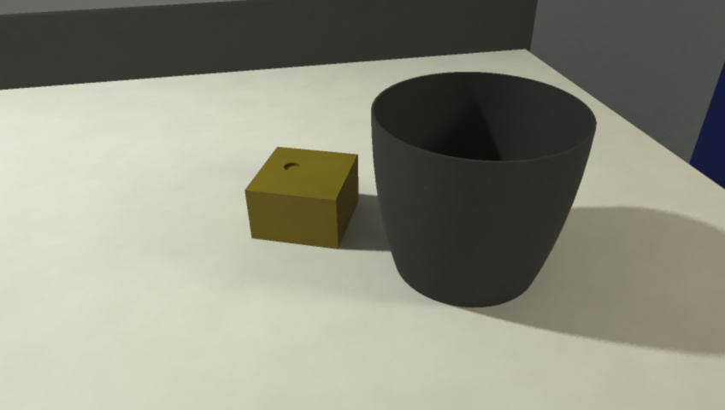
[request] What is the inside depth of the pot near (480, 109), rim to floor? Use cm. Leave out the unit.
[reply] 17.2
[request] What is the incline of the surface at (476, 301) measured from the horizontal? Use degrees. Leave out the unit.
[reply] 74
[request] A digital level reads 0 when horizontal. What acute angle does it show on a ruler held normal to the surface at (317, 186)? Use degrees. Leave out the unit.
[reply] 90
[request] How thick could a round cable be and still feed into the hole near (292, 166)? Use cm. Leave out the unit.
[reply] 2.0
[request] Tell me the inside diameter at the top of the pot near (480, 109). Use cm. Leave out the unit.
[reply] 19.6
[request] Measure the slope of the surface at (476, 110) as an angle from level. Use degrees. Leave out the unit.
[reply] 87
